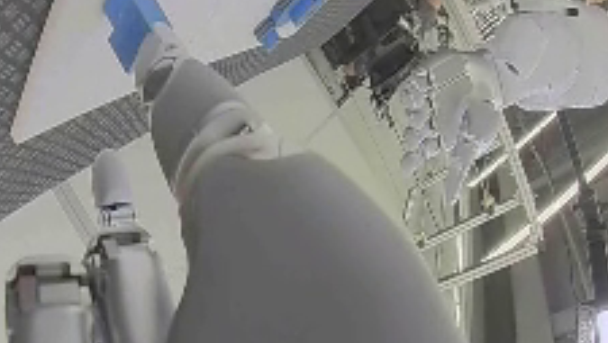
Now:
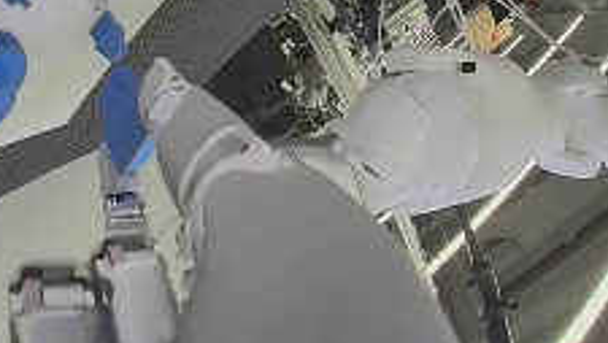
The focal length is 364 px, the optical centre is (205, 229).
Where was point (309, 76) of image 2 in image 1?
[425, 16]
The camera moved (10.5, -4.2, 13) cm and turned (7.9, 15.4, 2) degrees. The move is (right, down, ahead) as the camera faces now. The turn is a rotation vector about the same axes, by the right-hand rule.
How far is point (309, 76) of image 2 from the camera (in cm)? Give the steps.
Match in image 1: (425, 16)
Lens distortion: too large to triangulate
Estimated depth ≈ 180.0 cm
